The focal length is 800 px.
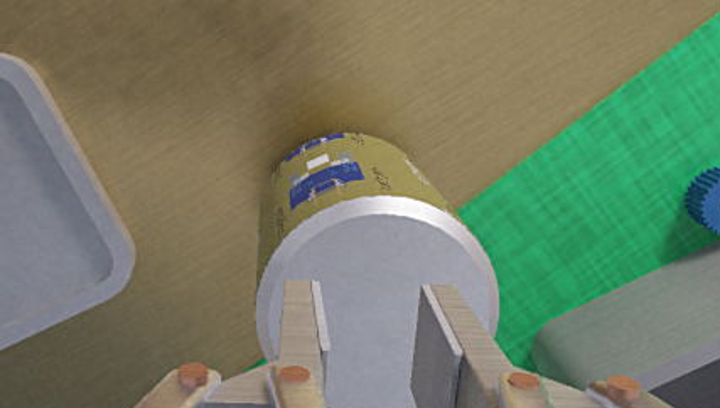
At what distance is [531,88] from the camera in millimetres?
342

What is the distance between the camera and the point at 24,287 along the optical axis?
336 millimetres

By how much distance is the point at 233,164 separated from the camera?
13.21 inches

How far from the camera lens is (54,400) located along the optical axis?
0.35 meters

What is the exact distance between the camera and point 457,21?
331 mm

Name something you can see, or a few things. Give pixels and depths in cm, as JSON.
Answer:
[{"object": "can", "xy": [365, 263], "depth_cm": 23.4}]
